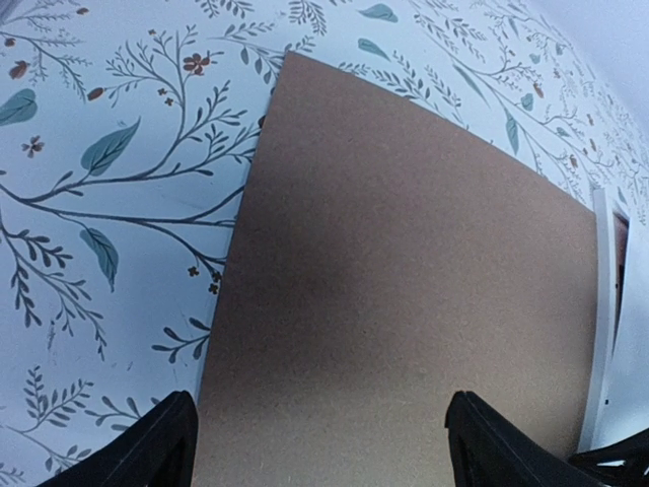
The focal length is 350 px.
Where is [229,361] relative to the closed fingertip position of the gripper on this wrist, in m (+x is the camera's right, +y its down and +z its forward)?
(-0.037, -0.002, 0.037)

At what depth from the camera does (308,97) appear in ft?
0.54

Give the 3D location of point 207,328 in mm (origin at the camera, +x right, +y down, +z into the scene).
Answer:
(-46, 36, 131)

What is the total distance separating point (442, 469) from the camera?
15.5 cm

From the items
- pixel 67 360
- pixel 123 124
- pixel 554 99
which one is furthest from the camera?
pixel 554 99

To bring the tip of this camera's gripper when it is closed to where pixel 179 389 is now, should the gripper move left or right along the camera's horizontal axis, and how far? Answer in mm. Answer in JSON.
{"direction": "left", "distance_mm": 57}

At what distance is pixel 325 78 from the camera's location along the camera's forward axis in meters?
0.17

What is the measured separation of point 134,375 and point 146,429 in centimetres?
5.8

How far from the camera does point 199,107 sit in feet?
0.47

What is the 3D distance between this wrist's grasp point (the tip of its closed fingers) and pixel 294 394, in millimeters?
48

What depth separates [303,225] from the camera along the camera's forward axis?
0.500 ft

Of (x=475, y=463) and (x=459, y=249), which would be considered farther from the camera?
(x=459, y=249)

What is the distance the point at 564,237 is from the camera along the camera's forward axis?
22.8 centimetres

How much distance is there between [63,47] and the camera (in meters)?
0.12

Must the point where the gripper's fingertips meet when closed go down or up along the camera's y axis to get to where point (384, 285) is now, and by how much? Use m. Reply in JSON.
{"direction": "up", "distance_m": 0.029}

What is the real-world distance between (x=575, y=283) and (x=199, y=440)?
11.04 inches

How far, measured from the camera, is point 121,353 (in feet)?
0.38

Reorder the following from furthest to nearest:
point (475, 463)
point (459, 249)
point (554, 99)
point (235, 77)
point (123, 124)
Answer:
point (554, 99)
point (459, 249)
point (235, 77)
point (123, 124)
point (475, 463)

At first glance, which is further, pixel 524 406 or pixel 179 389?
pixel 524 406

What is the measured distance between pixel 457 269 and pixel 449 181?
0.05 m

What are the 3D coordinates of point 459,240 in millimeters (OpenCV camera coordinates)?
(78, 1, 184)

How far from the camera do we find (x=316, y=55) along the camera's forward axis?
0.567ft

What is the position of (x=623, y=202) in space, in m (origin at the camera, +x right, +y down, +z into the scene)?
(0.358, -0.043, 0.301)

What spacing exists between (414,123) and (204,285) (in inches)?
5.63

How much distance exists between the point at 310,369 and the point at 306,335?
1.5 cm

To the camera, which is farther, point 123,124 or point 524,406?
point 524,406

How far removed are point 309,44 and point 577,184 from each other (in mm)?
261
